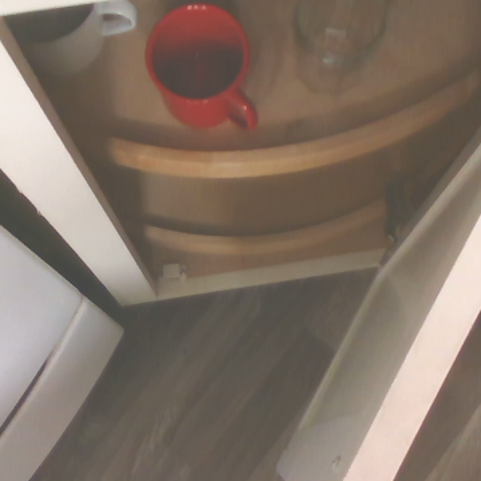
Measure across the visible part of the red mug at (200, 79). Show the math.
True size ≈ 10.5 cm
Opposite edges: (192, 4), (206, 126)
Size in pixels = √((206 - 192)² + (126 - 4)²) = 123 px
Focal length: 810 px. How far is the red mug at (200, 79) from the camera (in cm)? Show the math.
Depth = focal length × true size / size in pixels = 810 × 10.5 / 123 = 69.1 cm
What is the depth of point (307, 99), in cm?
76.1
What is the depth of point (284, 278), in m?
1.092
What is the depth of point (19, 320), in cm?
74.1
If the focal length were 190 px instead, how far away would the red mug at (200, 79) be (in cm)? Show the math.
Depth = focal length × true size / size in pixels = 190 × 10.5 / 123 = 16.2 cm
